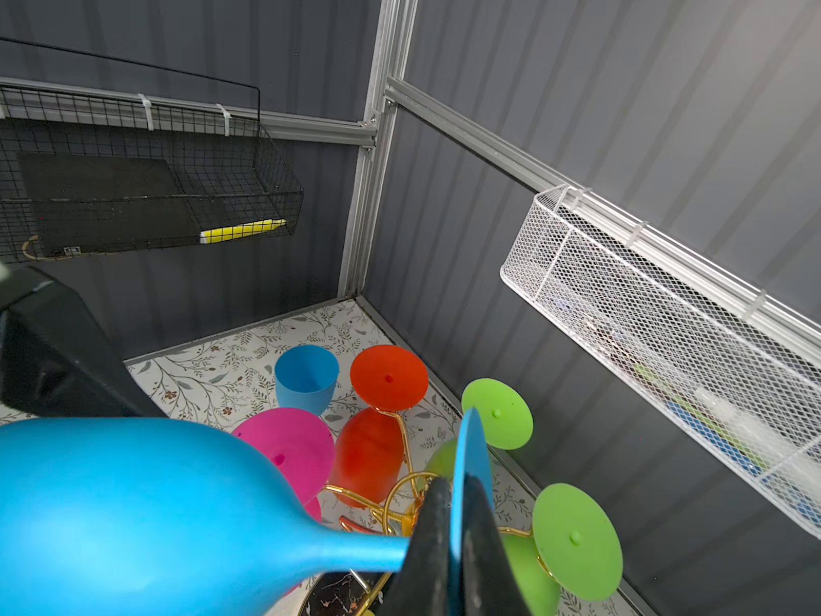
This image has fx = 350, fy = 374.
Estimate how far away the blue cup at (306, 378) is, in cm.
48.0
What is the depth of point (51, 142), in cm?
40.8
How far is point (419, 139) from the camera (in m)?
0.670
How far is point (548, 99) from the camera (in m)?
0.489
